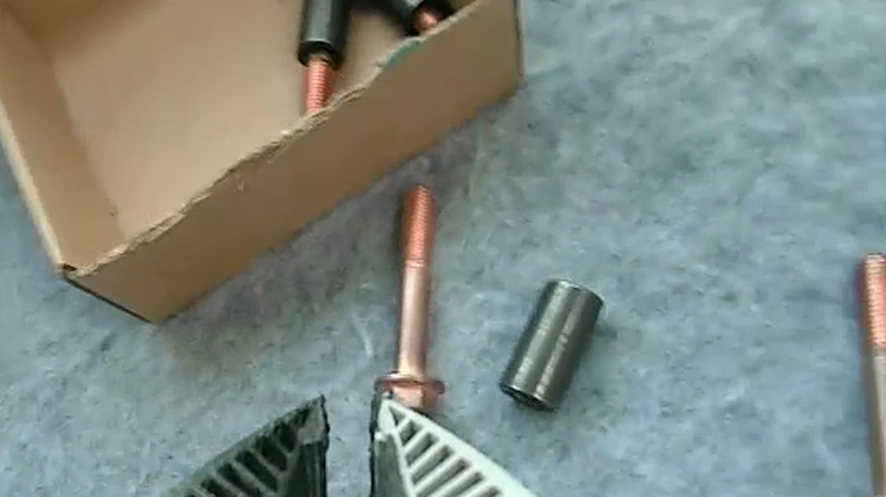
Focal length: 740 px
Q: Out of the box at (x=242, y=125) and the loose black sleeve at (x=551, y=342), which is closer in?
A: the loose black sleeve
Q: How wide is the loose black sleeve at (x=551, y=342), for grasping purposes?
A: 0.016 m
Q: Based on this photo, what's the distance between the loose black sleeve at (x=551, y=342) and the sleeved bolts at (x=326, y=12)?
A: 0.139 m
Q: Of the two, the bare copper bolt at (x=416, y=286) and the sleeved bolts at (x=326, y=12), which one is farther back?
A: the sleeved bolts
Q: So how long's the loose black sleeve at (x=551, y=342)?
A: 0.035 m
